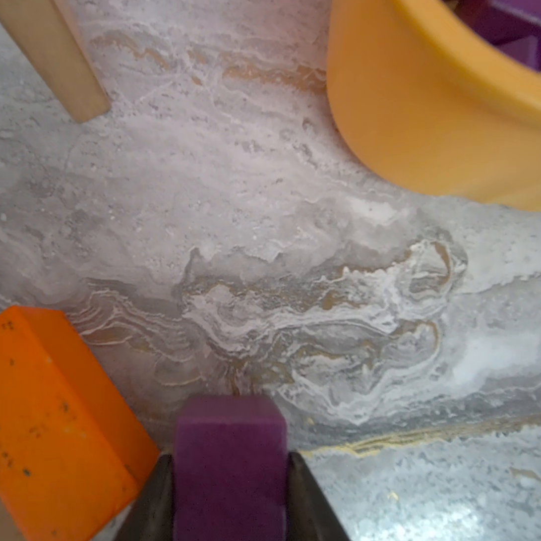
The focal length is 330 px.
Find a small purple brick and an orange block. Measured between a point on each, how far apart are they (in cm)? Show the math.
Small purple brick: pixel (229, 430), depth ≈ 8.7 cm
Orange block: pixel (64, 450), depth ≈ 8.6 cm
Gap across the image ≈ 4.3 cm
Depth gap = 8.7 - 8.6 = 0.1 cm
Straight-line distance = √(gap across the image² + depth gap²) = √(4.3² + 0.1²) = 4.3 cm
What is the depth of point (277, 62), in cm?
13.2
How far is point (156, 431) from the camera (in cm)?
11.5
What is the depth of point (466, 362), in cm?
11.8
